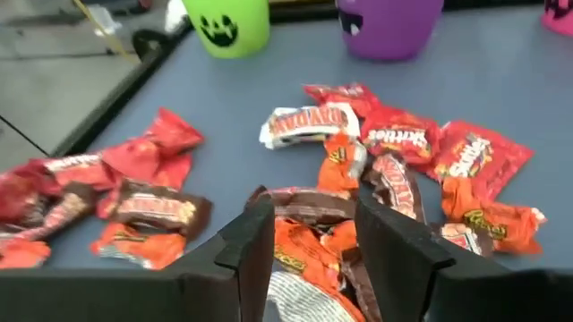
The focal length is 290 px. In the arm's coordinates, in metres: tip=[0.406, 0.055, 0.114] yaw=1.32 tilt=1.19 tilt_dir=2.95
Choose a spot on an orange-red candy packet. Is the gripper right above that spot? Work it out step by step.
Orange-red candy packet: at (510, 223)
Spot straight below the gripper: (326, 307)
Offset right in the image ≈ 0.129 m
Offset up in the image ≈ 0.049 m
Image right, in the arm's axes = (cos(yaw), sin(yaw)) = (cos(1.32), sin(1.32)) = (0.248, 0.969)
Image up, in the arm's axes = (-sin(yaw), cos(yaw)) = (-0.969, 0.248)
Move = offset right * image right + offset up * image up = 0.129 * (0.248, 0.969) + 0.049 * (-0.969, 0.248) = (-0.015, 0.137) m
Target = tip + move = (0.406, 0.055) + (-0.015, 0.137) = (0.391, 0.192) m
Length of the move = sqrt((-0.015)^2 + 0.137^2) = 0.138 m
Lined up (within 0.02 m)? 0.138 >= 0.02, so no
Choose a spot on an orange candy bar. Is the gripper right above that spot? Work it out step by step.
Orange candy bar: at (152, 250)
Spot straight below the gripper: (326, 307)
Offset right in the image ≈ -0.129 m
Offset up in the image ≈ 0.051 m
Image right, in the arm's axes = (cos(yaw), sin(yaw)) = (cos(1.32), sin(1.32)) = (0.248, 0.969)
Image up, in the arm's axes = (-sin(yaw), cos(yaw)) = (-0.969, 0.248)
Move = offset right * image right + offset up * image up = -0.129 * (0.248, 0.969) + 0.051 * (-0.969, 0.248) = (-0.081, -0.112) m
Target = tip + move = (0.406, 0.055) + (-0.081, -0.112) = (0.325, -0.057) m
Length of the move = sqrt((-0.081)^2 + (-0.112)^2) = 0.138 m
Lined up (within 0.02 m)? 0.138 >= 0.02, so no
